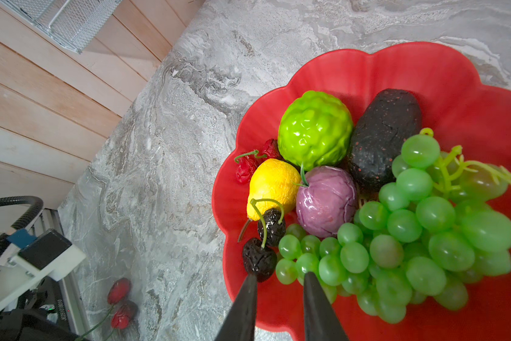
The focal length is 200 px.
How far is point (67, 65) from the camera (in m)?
0.462
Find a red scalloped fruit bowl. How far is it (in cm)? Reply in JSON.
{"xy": [505, 109], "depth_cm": 13.6}
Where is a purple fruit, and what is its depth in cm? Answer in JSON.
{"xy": [327, 201], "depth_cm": 15.6}
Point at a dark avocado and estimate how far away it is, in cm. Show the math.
Pixel: (385, 131)
Edges: (358, 183), (407, 91)
Size in pixels = sqrt((407 - 358)**2 + (183 - 91)**2) = 104 px
Real size ~ 8.3 cm
Depth = focal length * real size / size in pixels = 200 * 8.3 / 104 = 16.0 cm
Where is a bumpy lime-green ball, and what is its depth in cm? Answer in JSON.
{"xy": [315, 128], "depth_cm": 16.6}
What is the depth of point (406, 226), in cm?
12.1
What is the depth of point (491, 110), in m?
0.142
